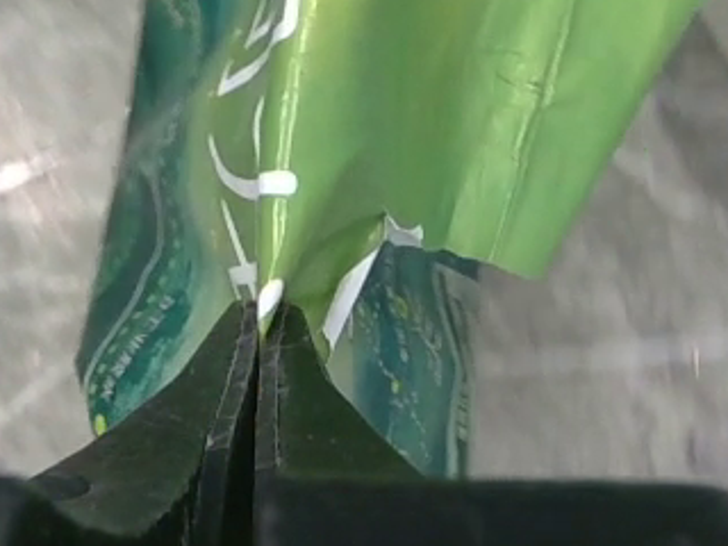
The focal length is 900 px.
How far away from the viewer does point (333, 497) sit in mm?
35

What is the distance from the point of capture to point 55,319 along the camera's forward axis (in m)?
0.366

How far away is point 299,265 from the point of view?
13.7cm

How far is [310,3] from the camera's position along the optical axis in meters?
0.130

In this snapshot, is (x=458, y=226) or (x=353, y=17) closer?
(x=353, y=17)

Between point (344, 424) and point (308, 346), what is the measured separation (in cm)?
2.9

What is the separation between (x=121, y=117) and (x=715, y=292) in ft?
0.844

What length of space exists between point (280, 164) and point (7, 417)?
282 millimetres

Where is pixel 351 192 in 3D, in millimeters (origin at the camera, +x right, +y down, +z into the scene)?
(-2, -13, 146)

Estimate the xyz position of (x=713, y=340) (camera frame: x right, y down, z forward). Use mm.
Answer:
(144, 27, 384)

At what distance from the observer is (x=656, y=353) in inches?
15.09

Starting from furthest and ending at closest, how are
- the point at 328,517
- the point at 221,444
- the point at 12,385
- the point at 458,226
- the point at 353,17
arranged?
the point at 12,385, the point at 458,226, the point at 353,17, the point at 221,444, the point at 328,517

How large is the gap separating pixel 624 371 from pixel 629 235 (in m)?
0.057

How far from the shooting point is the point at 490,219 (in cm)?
17.6

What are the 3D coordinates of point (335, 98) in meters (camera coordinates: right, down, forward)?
(-0.005, -0.027, 0.136)

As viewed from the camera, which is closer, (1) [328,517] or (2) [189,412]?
(1) [328,517]

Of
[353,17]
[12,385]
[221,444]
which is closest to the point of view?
[221,444]

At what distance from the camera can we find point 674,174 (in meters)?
0.380

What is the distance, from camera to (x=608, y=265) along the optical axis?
1.246ft

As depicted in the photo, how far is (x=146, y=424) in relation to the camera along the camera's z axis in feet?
0.304

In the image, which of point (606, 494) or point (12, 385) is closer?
point (606, 494)

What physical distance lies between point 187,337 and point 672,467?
0.903 feet

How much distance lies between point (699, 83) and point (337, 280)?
28.1 cm
